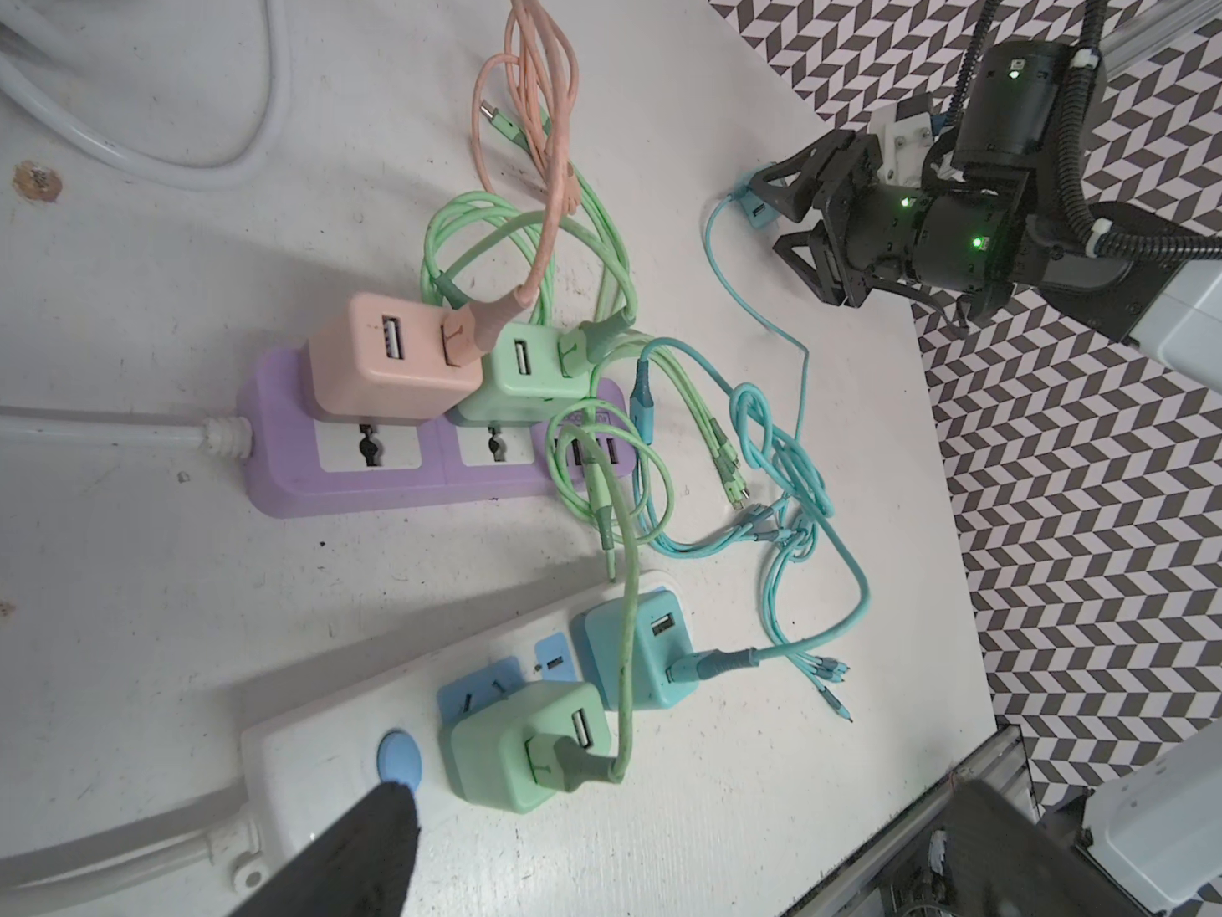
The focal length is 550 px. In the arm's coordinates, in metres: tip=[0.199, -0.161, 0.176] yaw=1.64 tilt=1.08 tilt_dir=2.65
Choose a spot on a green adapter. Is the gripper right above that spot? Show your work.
Green adapter: at (517, 747)
Spot straight below the gripper: (349, 771)
Offset right in the image ≈ 0.024 m
Offset up in the image ≈ 0.008 m
Image right, in the arm's axes = (cos(yaw), sin(yaw)) = (cos(1.64), sin(1.64)) = (-0.069, 0.998)
Image up, in the arm's axes = (-sin(yaw), cos(yaw)) = (-0.998, -0.069)
Move = offset right × image right + offset up × image up = 0.024 × (-0.069, 0.998) + 0.008 × (-0.998, -0.069) = (-0.010, 0.023) m
Goal = tip + move = (0.199, -0.161) + (-0.010, 0.023) = (0.189, -0.138) m
Length of the move = √((-0.010)² + 0.023²) = 0.025 m
Lined up (within 0.02 m)? 0.025 ≥ 0.02, so no
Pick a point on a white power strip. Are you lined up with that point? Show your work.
White power strip: at (310, 750)
Spot straight below the gripper: (349, 771)
Offset right in the image ≈ -0.022 m
Offset up in the image ≈ 0.008 m
Image right, in the arm's axes = (cos(yaw), sin(yaw)) = (cos(1.64), sin(1.64)) = (-0.069, 0.998)
Image up, in the arm's axes = (-sin(yaw), cos(yaw)) = (-0.998, -0.069)
Move = offset right × image right + offset up × image up = -0.022 × (-0.069, 0.998) + 0.008 × (-0.998, -0.069) = (-0.006, -0.023) m
Goal = tip + move = (0.199, -0.161) + (-0.006, -0.023) = (0.193, -0.184) m
Length of the move = √((-0.006)² + (-0.023)²) = 0.024 m
Lined up (within 0.02 m)? 0.024 ≥ 0.02, so no
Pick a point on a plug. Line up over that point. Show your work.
Plug: at (377, 371)
Spot straight below the gripper: (349, 771)
Offset right in the image ≈ -0.036 m, ignoring height (the point only appears right of the landing spot because of the viewpoint)
Offset up in the image ≈ 0.105 m
Image right, in the arm's axes = (cos(yaw), sin(yaw)) = (cos(1.64), sin(1.64)) = (-0.069, 0.998)
Image up, in the arm's axes = (-sin(yaw), cos(yaw)) = (-0.998, -0.069)
Move = offset right × image right + offset up × image up = -0.036 × (-0.069, 0.998) + 0.105 × (-0.998, -0.069) = (-0.102, -0.043) m
Goal = tip + move = (0.199, -0.161) + (-0.102, -0.043) = (0.097, -0.204) m
Length of the move = √((-0.102)² + (-0.043)²) = 0.111 m
Lined up before the move (within 0.02 m)? 0.111 ≥ 0.02, so no
